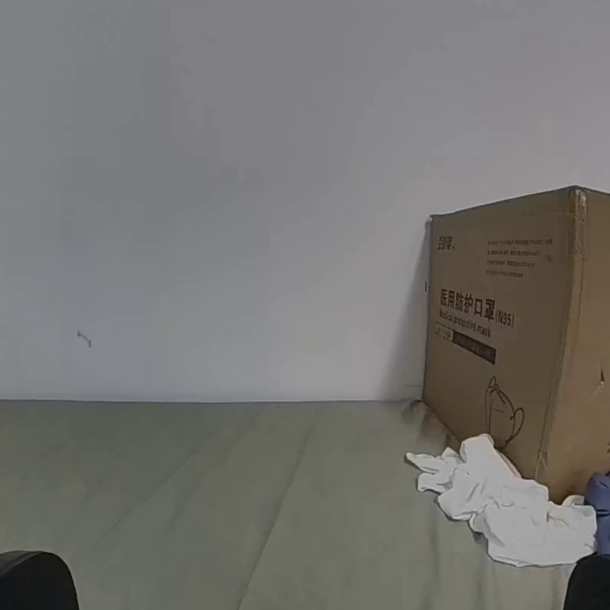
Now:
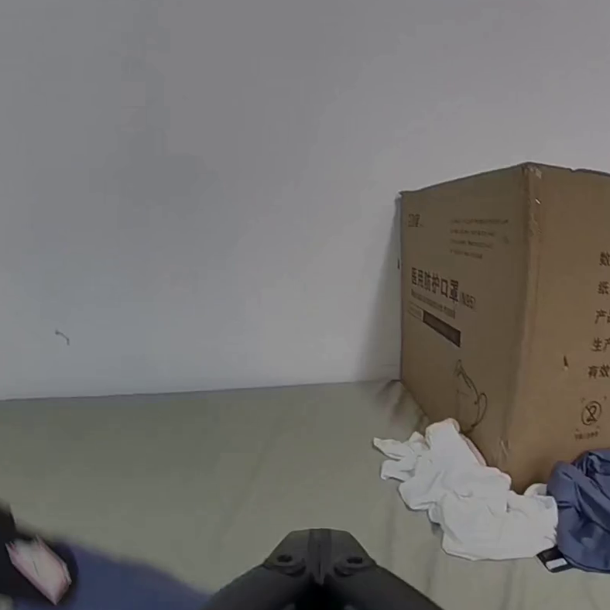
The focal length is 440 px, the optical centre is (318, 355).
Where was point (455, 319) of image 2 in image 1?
[490, 337]
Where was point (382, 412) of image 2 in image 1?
[410, 430]
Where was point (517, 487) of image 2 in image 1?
[555, 497]
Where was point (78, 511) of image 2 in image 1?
[105, 513]
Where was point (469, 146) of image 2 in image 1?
[497, 175]
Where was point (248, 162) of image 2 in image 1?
[284, 177]
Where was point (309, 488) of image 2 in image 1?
[346, 497]
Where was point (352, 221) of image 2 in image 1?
[383, 242]
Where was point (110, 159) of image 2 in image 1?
[146, 163]
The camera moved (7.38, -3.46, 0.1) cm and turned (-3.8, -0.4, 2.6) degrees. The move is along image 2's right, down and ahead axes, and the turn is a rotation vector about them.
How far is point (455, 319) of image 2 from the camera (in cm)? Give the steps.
Match in image 1: (490, 337)
Lens distortion: too large to triangulate
Estimated depth: about 77.7 cm
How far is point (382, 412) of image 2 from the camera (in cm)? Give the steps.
Match in image 1: (410, 430)
Lens distortion: small
Without the rotation = (410, 430) rotated by (3.8, 0.4, -2.6) degrees = (415, 396)
Disparity in x = 415 - 382 = 33 px
Pixels from centre = 415 - 318 = 97 px
Depth = (focal length * move right - pixels from centre * move ahead) / disparity = (440 * 7.38 - 97 * 0.1) / 33 = (3247.2 - 9.7) / 33 = 3237.5 / 33 = 98.1 cm
